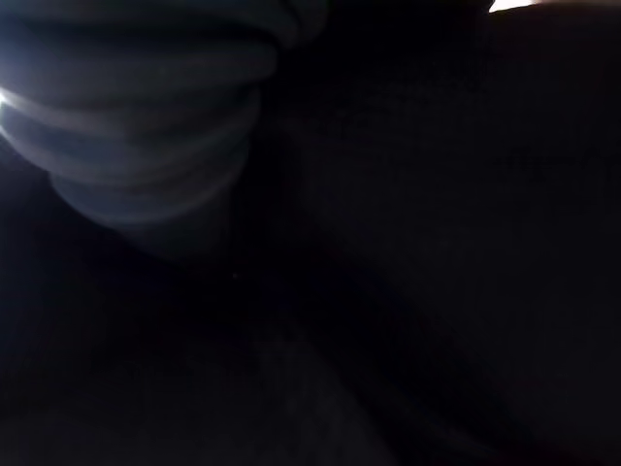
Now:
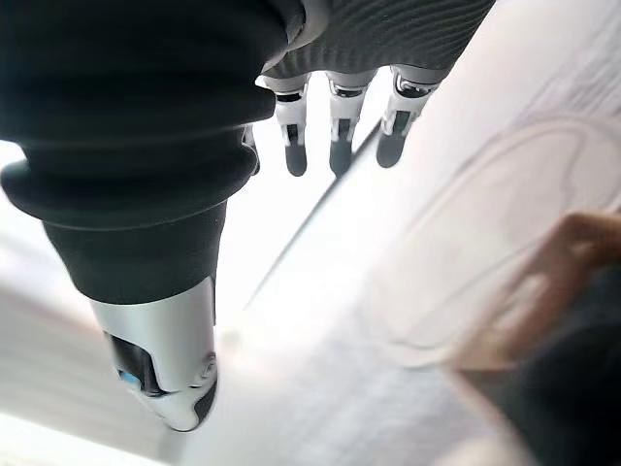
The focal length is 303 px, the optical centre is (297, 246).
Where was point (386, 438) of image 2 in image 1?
out of view
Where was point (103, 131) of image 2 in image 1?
on the gripper
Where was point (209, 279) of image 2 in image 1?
moved
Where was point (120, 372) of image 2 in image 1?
moved
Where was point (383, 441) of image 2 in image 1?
out of view
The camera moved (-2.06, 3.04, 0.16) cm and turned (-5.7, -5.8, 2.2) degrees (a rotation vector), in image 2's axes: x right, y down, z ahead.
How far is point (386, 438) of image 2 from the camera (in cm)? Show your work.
Same point in image 1: out of view, so can't triangulate
Estimated depth: about 75.5 cm
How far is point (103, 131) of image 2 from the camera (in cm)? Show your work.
Same point in image 1: it moves with the camera, so can't triangulate
Estimated depth: about 4.6 cm
